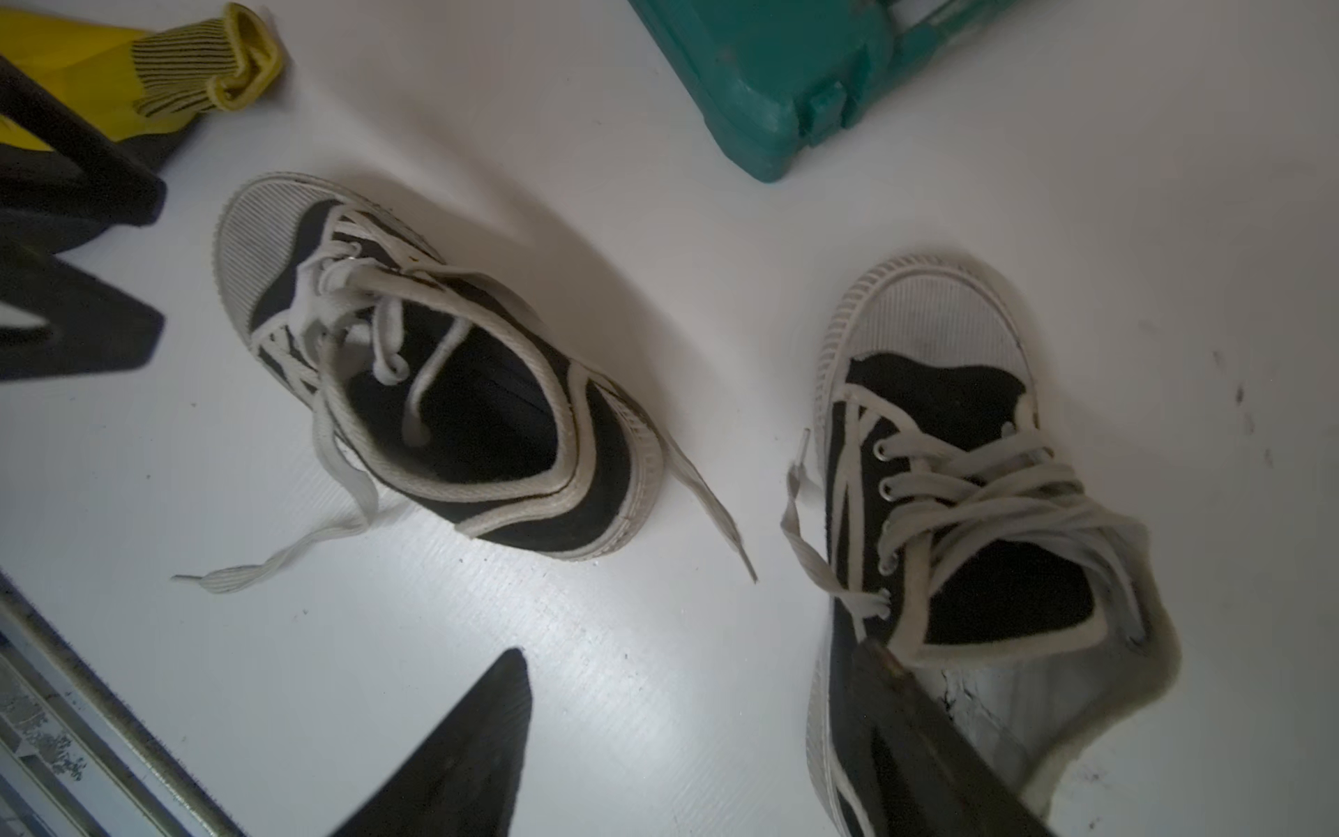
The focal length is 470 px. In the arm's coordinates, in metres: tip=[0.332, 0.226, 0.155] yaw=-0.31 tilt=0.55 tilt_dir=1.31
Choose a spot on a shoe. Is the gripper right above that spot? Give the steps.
Shoe: pixel (978, 568)
Going straight down, the gripper lands at: (688, 544)
Gap right in the image ≈ 0.102 m
Gap up in the image ≈ 0.007 m (measured parallel to the ground, though from here the point appears below the landing spot)
Image right, in the arm's axes = (cos(yaw), sin(yaw)) = (cos(-0.31), sin(-0.31)) = (0.952, -0.305)
Image up, in the arm's axes = (-sin(yaw), cos(yaw)) = (0.305, 0.952)
Move = gap right · image right + gap up · image up = 0.102 · (0.952, -0.305) + 0.007 · (0.305, 0.952) = (0.099, -0.024) m
New position = tip + move = (0.332, 0.226) + (0.099, -0.024) = (0.431, 0.202) m
Distance to move = √(0.099² + (-0.024)²) = 0.102 m
Lined up (within 0.02 m)? 0.102 ≥ 0.02, so no
